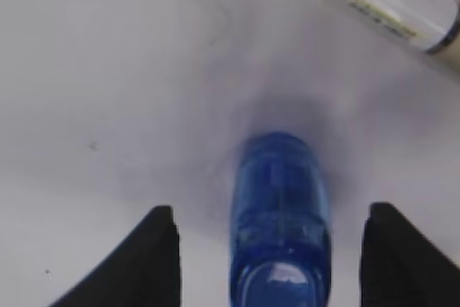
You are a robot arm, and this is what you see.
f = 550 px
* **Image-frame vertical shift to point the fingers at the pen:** up
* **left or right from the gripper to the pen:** right
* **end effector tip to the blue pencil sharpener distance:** 22 millimetres
